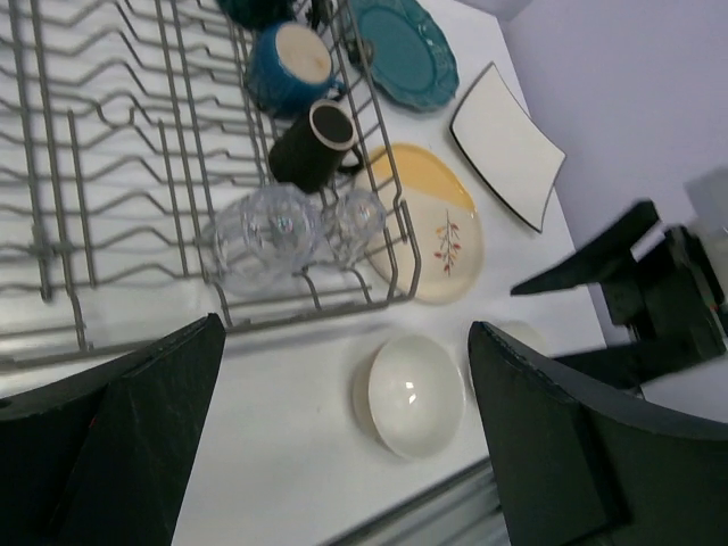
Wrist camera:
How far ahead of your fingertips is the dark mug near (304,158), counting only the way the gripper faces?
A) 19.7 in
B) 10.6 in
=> B
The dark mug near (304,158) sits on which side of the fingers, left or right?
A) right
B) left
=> B
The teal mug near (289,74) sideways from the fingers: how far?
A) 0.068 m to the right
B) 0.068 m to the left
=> B
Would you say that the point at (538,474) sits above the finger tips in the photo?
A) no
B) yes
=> A
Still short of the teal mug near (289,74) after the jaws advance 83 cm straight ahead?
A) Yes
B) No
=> B
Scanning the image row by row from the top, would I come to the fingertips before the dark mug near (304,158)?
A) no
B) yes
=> A
